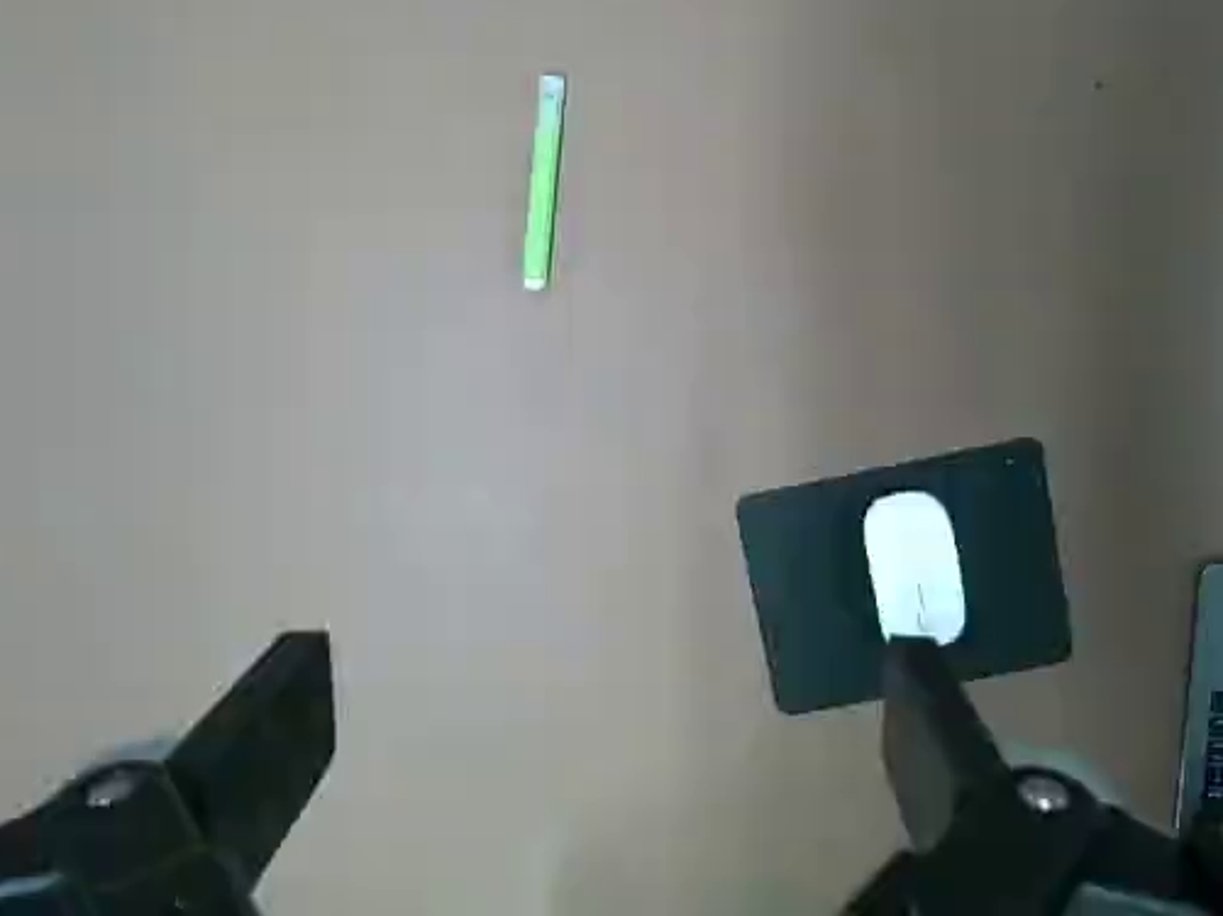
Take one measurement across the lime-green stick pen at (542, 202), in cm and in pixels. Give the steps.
True size ≈ 13.6 cm
Edges: (535, 290), (553, 73)
Size in the image = √((553 − 535)² + (290 − 73)²) = 218 px
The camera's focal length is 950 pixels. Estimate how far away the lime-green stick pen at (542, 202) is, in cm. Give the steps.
Distance = focal length × true size ÷ size in the image = 950 × 13.6 ÷ 218 = 59.3 cm
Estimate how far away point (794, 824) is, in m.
0.670
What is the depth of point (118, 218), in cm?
60.8
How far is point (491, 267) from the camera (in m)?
0.611
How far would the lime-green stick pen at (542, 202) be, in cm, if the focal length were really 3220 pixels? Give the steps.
Distance = focal length × true size ÷ size in the image = 3220 × 13.6 ÷ 218 = 200.9 cm
